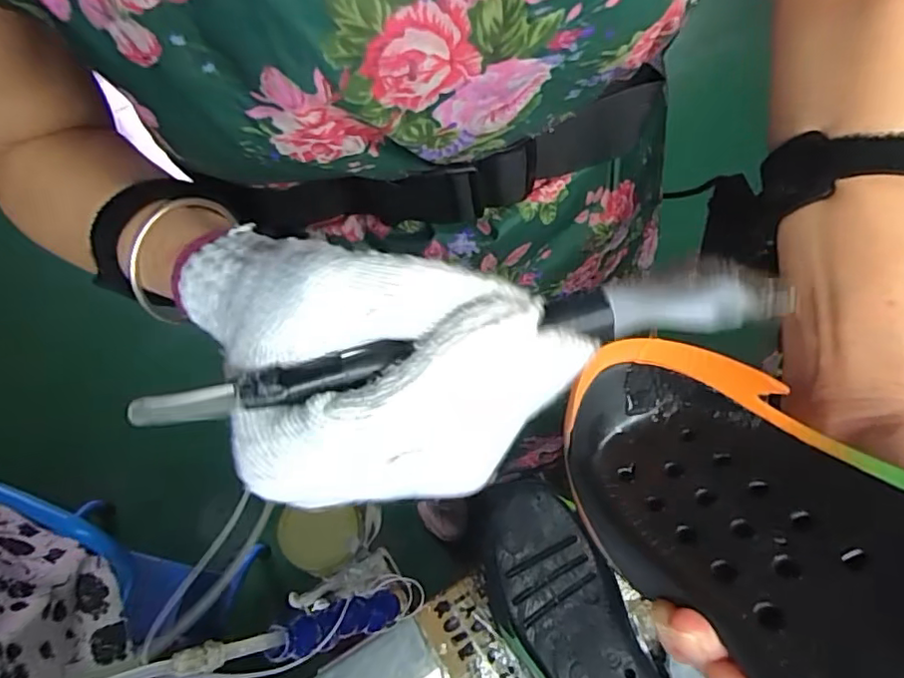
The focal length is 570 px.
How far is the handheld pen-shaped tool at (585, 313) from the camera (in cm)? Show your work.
Edges: (133, 401), (787, 288)
True size across the view ≈ 19.9 cm
Size in pixels = sqrt((787 - 133)^2 + (401 - 288)^2) = 664 px
Depth = focal length * true size / size in pixels = 570 * 19.9 / 664 = 17.1 cm
